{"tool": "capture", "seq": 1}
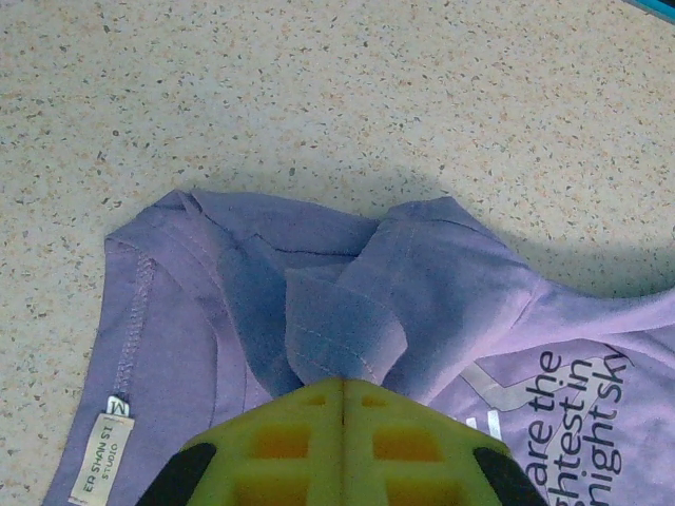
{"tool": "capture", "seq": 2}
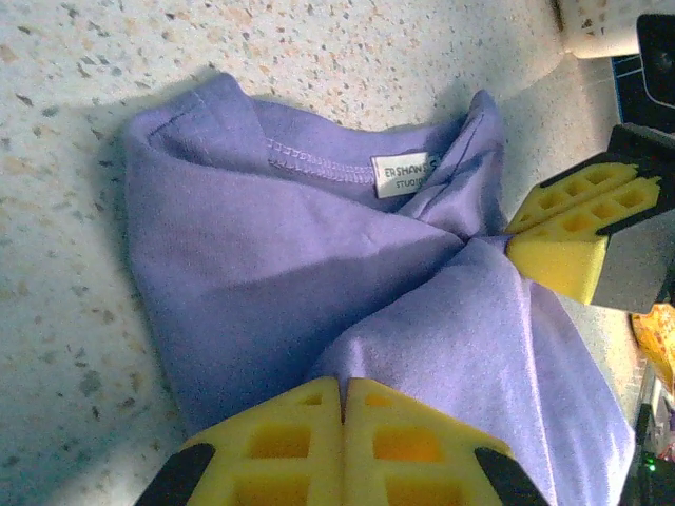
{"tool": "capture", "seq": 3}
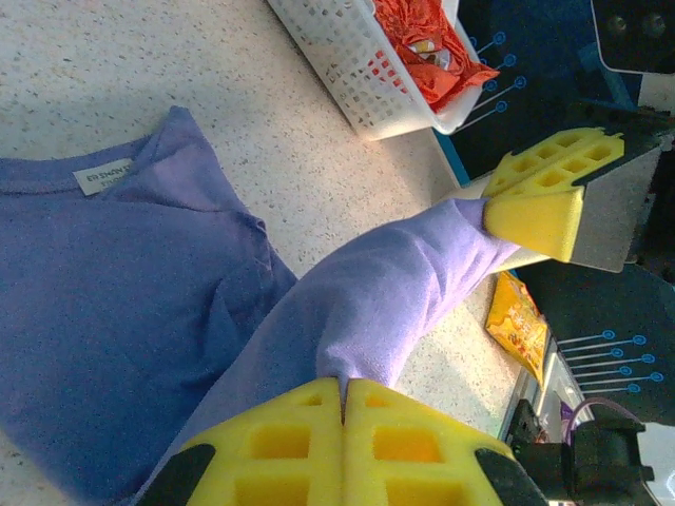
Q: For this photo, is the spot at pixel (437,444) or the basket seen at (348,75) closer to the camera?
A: the spot at pixel (437,444)
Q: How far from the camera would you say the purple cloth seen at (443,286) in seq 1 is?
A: approx. 0.198 m
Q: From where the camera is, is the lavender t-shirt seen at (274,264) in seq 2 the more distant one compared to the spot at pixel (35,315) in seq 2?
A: yes
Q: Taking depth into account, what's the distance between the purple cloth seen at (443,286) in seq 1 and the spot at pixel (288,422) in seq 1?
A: approx. 0.141 m
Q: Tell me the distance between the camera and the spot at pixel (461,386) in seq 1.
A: approx. 0.228 m
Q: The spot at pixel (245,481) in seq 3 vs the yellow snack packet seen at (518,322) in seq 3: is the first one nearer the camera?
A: yes
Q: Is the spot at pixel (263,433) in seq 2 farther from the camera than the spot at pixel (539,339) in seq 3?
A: no
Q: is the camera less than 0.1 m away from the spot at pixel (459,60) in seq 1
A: no
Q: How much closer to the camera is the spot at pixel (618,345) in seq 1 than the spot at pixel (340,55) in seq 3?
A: 0.179 m
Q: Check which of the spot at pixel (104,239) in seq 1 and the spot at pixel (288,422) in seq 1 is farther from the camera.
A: the spot at pixel (104,239) in seq 1
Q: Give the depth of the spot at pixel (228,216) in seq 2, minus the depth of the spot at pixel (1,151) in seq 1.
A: -0.109 m
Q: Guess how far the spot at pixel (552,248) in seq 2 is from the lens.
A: approx. 0.173 m
